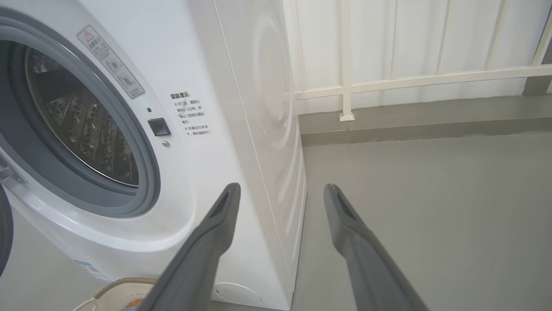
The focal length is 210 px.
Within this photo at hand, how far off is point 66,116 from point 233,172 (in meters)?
0.503

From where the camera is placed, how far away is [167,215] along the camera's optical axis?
1.224 ft

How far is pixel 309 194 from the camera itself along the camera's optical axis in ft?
2.674

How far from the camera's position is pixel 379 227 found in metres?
0.631

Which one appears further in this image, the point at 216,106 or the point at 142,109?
the point at 142,109

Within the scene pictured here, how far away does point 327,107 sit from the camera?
3.731 ft

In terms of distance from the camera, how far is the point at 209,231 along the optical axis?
7.8 centimetres

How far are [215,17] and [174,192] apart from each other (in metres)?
0.245

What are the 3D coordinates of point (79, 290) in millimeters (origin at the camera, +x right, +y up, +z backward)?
(-620, -374, -650)

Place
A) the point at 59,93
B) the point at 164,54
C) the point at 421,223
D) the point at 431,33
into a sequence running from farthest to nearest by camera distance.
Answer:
the point at 431,33, the point at 421,223, the point at 59,93, the point at 164,54

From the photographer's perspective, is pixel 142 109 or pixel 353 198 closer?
pixel 142 109

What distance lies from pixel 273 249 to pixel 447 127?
3.253 feet

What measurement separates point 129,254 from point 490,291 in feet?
2.599

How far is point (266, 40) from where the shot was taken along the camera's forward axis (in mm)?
364

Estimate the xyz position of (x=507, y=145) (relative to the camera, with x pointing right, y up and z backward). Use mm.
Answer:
(938, 108, -811)

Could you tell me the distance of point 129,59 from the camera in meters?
0.219

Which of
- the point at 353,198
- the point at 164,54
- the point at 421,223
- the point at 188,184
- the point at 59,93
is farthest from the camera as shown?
the point at 353,198

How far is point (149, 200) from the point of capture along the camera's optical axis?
1.172 feet

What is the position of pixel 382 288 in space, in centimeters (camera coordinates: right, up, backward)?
(3.1, -3.4, -6.1)

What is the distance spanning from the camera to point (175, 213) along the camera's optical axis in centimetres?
36.5

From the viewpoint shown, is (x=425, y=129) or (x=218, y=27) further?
(x=425, y=129)

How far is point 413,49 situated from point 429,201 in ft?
2.204

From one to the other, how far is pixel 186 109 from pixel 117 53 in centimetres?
9.5
